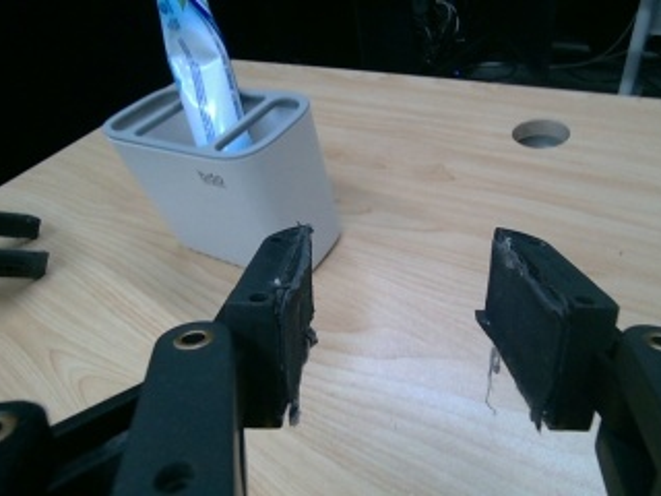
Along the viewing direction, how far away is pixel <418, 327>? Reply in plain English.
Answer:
About 11.0 in.
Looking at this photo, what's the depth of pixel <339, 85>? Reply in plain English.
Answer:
Looks like 22.1 in.
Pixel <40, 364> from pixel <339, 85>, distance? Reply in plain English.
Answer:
Close to 16.7 in.
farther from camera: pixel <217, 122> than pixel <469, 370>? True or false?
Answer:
True.
